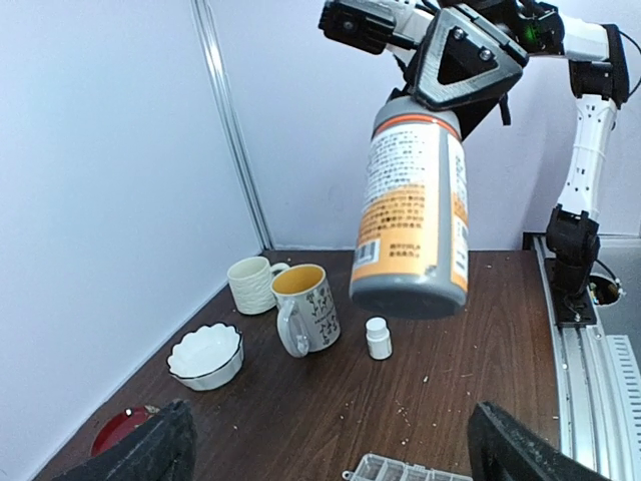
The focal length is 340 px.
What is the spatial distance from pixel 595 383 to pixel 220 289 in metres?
0.781

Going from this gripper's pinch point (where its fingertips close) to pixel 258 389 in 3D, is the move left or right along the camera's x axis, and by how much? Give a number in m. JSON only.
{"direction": "left", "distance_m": 0.109}

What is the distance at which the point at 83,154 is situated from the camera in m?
0.509

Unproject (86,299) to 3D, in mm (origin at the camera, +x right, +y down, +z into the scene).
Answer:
(-453, 90, 513)

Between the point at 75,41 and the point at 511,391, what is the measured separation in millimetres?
953

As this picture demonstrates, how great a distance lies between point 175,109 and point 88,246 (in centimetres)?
38.4

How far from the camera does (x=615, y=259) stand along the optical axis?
51.7cm

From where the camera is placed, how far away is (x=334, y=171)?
0.822m

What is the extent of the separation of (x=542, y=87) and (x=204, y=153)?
795mm

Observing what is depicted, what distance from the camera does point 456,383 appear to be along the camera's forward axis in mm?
406

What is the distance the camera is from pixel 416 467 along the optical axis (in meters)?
0.305

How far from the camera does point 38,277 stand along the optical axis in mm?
430

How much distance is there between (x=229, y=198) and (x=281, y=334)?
1.755ft

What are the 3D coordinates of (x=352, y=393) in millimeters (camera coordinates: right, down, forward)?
(31, 196, 437)

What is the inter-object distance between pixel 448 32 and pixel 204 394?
1.819 feet

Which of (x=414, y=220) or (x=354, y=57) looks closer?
(x=414, y=220)

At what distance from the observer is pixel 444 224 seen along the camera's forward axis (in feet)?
0.433

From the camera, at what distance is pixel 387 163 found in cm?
15.1

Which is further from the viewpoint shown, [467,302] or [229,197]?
[229,197]

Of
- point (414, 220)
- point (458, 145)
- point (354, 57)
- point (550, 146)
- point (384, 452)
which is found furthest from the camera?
point (354, 57)

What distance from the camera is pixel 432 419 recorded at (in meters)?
0.367

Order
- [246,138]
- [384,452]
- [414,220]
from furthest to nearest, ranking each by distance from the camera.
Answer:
1. [246,138]
2. [384,452]
3. [414,220]

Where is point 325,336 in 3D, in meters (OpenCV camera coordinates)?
(-0.008, 0.133, 0.515)

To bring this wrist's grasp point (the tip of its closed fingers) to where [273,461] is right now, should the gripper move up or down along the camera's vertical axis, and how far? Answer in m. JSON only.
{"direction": "down", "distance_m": 0.207}

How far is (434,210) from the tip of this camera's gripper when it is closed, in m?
0.090

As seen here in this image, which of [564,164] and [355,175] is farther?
[355,175]

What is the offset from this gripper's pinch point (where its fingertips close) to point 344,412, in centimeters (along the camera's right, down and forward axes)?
(1.8, 16.0, 31.8)
